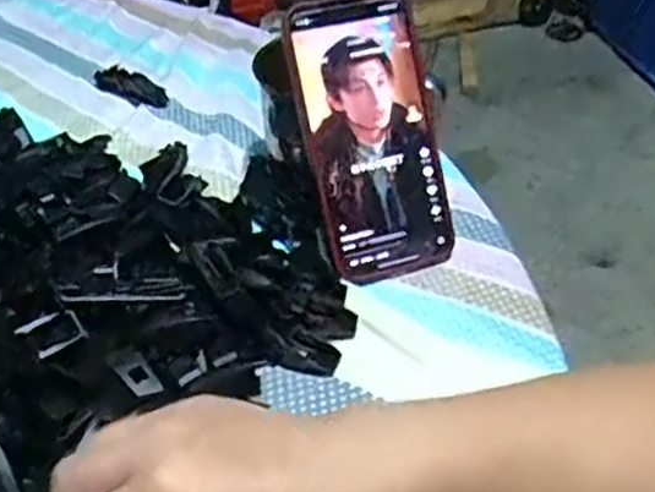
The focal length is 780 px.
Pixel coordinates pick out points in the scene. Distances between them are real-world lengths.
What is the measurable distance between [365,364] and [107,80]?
37.0 centimetres

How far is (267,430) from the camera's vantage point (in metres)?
0.302

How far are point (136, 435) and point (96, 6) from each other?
59.9 centimetres

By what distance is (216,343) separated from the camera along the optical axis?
0.411m

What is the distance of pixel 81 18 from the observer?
766mm

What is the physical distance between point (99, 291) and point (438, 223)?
19.8cm

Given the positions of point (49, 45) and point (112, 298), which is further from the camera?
point (49, 45)

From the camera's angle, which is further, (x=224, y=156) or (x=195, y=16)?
(x=195, y=16)

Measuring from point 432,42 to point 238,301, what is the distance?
224.7 centimetres

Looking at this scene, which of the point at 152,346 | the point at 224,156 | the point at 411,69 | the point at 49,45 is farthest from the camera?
the point at 49,45

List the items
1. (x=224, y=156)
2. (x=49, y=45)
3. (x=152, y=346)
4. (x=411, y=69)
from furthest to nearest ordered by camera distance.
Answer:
(x=49, y=45), (x=224, y=156), (x=411, y=69), (x=152, y=346)

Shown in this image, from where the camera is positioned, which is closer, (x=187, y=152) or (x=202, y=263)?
(x=202, y=263)

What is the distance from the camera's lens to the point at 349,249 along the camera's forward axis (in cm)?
45.6

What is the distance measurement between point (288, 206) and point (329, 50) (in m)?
0.108

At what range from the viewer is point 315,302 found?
0.433 m

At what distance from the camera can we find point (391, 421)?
1.042ft

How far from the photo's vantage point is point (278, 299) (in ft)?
1.401

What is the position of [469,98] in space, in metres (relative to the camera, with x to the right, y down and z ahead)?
(0.416, -0.432, 2.266)

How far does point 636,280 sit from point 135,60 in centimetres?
126.3

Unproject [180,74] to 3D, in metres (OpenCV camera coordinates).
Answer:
(-0.124, -0.145, 0.659)

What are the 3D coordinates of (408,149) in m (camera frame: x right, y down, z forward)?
(0.048, -0.057, 0.458)

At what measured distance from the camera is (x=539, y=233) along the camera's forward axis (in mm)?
1752

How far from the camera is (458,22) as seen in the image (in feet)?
7.857
